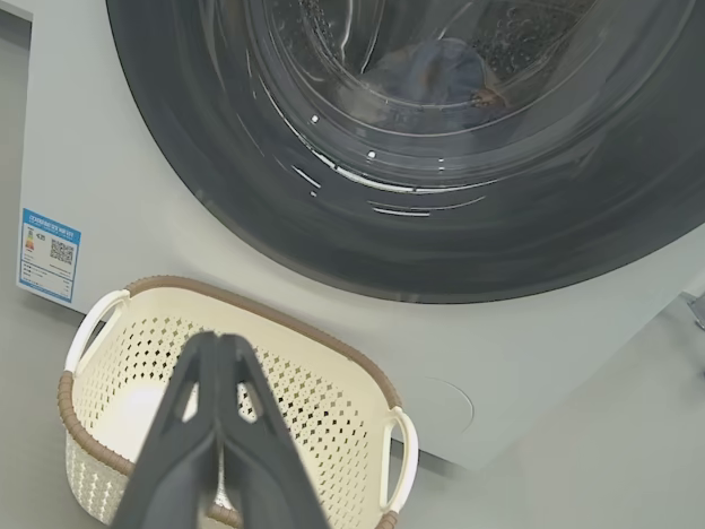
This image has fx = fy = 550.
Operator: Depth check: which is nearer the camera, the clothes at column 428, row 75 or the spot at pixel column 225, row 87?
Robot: The spot at pixel column 225, row 87 is the nearer one.
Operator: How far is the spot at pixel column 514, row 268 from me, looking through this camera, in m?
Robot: Looks like 0.461 m.
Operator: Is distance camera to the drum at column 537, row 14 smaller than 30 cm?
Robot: No.
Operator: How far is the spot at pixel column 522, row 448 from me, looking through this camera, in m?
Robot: Looks like 0.794 m.
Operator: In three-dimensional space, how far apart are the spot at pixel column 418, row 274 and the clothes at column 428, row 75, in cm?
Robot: Around 15.9 cm.
